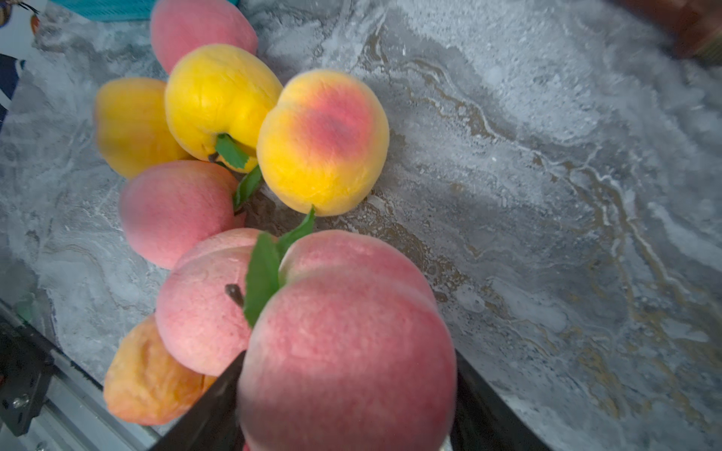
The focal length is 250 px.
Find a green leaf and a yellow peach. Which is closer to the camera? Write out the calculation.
Green leaf: pixel (249, 183), depth ≈ 18.5 cm
Yellow peach: pixel (322, 147), depth ≈ 12.1 cm
Comparison: 12.1 < 18.5
Closer: yellow peach
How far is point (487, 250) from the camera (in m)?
0.154
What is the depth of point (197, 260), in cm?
13.4
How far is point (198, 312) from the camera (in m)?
0.116
